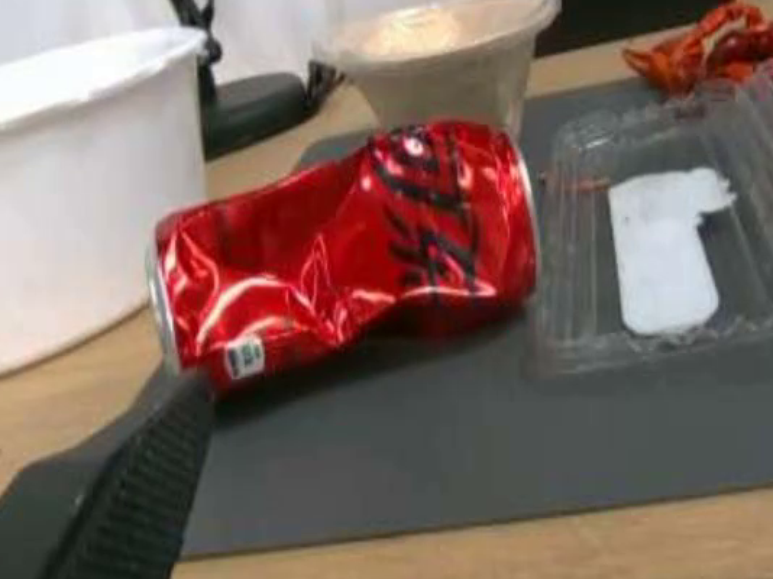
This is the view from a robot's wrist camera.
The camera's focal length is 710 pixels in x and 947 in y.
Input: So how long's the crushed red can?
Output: Approximately 13.6 cm.
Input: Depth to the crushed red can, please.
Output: Approximately 25.9 cm.
